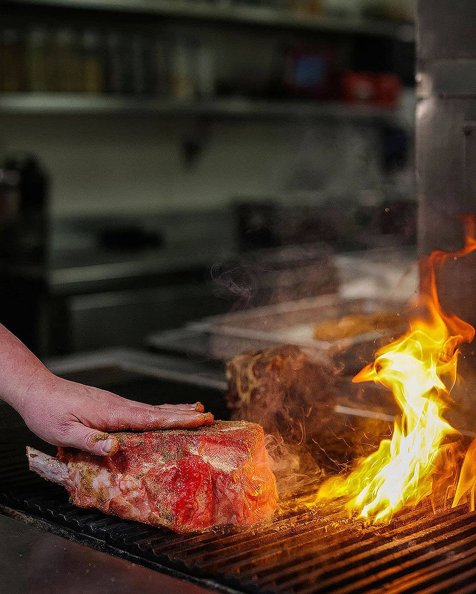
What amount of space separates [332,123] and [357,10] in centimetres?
85

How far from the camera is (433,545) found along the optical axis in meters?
1.43

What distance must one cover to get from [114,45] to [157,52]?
0.28 metres

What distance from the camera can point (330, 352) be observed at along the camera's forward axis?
2.43 meters

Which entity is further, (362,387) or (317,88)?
(317,88)

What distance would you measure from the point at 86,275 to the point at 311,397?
260cm

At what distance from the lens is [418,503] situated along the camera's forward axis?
1630mm

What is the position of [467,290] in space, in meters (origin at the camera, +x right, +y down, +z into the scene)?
(0.54, -0.02, 2.07)

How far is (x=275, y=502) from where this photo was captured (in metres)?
1.61

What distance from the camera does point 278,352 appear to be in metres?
2.13

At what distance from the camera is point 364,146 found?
6832 millimetres

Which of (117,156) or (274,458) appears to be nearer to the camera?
(274,458)

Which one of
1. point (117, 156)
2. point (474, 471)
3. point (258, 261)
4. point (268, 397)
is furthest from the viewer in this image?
point (117, 156)

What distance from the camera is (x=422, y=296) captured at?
217 cm

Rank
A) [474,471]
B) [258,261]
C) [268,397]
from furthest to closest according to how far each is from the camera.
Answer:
[258,261] → [268,397] → [474,471]

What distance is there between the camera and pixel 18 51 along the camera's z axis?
15.1 ft

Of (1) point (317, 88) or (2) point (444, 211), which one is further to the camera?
(1) point (317, 88)

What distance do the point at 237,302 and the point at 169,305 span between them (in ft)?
3.50

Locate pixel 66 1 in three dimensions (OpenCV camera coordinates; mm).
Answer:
(-912, -1572, 4691)

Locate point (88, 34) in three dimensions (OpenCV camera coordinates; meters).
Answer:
(-0.82, -1.44, 4.83)

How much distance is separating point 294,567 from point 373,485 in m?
0.37

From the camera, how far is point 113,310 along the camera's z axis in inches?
174

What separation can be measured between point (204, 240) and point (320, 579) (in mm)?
4682
